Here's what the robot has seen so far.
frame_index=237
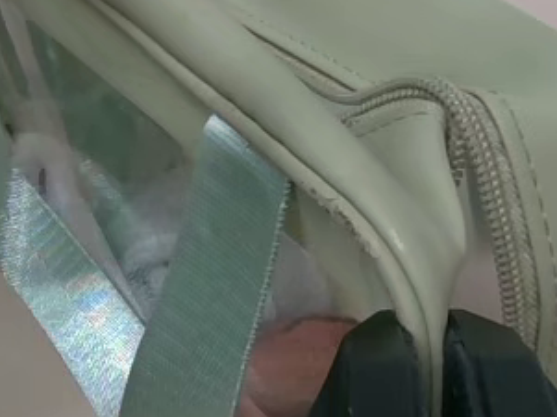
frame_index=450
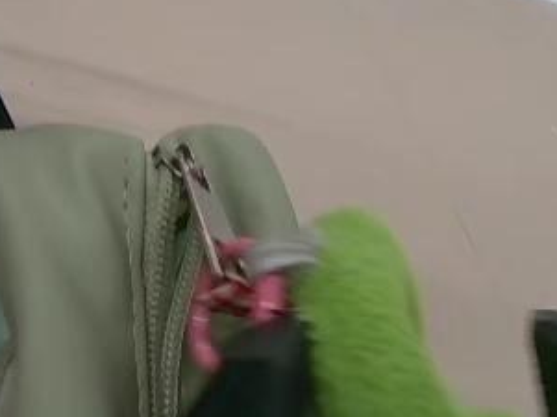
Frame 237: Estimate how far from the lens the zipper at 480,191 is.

Estimated at 10.3 cm.

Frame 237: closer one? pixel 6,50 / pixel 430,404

It looks like pixel 430,404 is nearer.

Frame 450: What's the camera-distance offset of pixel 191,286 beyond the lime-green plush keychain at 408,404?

Roughly 2.0 cm farther from the camera.

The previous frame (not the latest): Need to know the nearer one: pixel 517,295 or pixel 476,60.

Going with pixel 517,295.

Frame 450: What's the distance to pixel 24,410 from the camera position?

9.4 cm.

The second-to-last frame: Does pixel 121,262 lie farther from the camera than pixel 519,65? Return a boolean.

True

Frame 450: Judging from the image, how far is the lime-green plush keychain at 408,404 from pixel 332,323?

Best guess: 1.5 cm.

